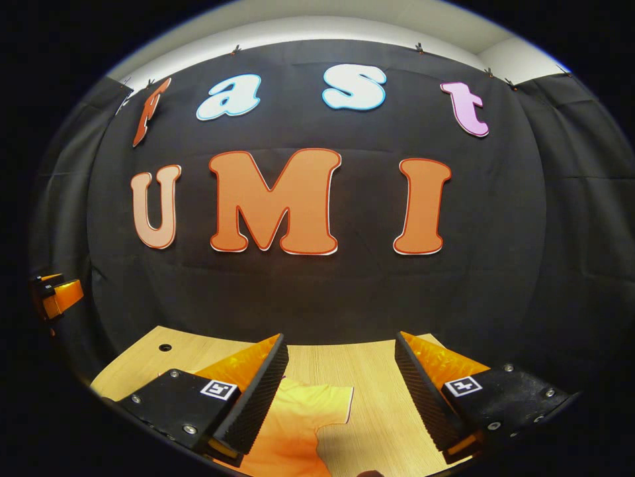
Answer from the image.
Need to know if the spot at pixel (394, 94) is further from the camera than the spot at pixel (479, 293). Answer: No.
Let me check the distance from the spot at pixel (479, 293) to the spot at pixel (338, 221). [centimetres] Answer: Somewhere around 61.9 centimeters.
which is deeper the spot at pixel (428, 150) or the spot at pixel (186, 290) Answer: The spot at pixel (186, 290).
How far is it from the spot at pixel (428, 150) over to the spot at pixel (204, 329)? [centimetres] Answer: Around 101.3 centimeters, point to point.
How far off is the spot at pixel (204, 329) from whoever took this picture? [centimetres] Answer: It's roughly 65.2 centimeters from the lens.
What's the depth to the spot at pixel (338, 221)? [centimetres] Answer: Approximately 54.6 centimeters.
